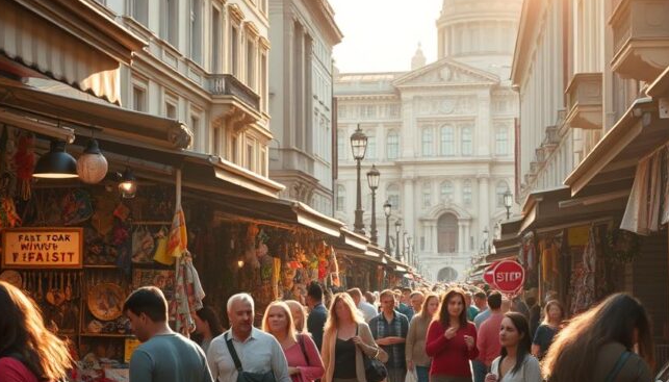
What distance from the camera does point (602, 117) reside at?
27.4 m

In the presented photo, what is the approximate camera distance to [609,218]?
22132mm

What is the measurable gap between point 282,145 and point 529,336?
46.7 m

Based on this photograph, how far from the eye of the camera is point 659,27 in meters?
17.8

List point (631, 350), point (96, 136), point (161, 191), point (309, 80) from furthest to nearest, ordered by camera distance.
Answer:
point (309, 80)
point (161, 191)
point (96, 136)
point (631, 350)

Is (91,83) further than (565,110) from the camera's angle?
No

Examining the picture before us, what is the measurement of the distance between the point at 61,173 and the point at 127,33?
2388 millimetres

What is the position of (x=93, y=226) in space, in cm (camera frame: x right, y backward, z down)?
(-224, -1309, 33)

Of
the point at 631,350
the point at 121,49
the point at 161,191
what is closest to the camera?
the point at 631,350

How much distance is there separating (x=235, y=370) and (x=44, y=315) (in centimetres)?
356

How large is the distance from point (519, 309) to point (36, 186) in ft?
35.7

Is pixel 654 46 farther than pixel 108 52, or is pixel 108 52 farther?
pixel 654 46

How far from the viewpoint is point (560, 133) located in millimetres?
42942

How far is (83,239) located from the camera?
42.4ft

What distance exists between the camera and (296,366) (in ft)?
37.6

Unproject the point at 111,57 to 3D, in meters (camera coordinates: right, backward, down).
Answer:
(-1.36, -8.58, -0.81)

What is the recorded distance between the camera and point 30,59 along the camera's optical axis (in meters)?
7.32

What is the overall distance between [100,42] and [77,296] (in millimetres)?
5303

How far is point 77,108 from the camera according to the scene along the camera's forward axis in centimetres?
1042

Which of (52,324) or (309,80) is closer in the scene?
(52,324)

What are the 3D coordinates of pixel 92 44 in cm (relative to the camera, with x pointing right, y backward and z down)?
(-140, -814, -85)

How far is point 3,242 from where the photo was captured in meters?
12.6

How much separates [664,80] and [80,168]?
467 cm
